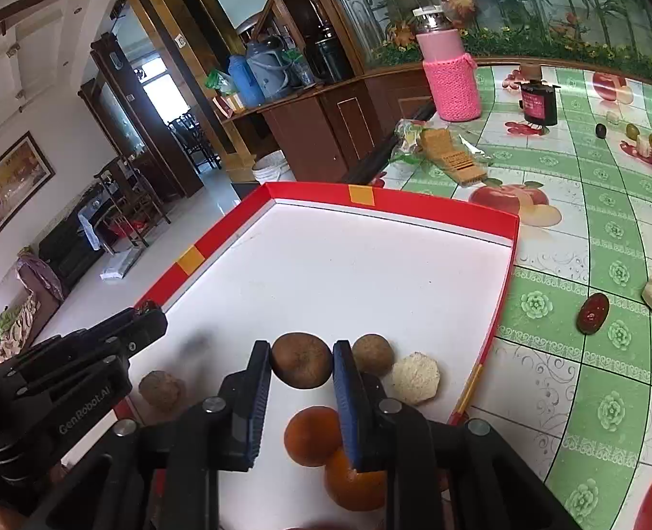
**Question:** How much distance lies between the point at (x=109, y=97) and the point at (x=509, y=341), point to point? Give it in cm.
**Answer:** 485 centimeters.

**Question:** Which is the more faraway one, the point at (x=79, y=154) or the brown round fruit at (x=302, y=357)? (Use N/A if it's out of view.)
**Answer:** The point at (x=79, y=154).

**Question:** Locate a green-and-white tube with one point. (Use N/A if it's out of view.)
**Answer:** N/A

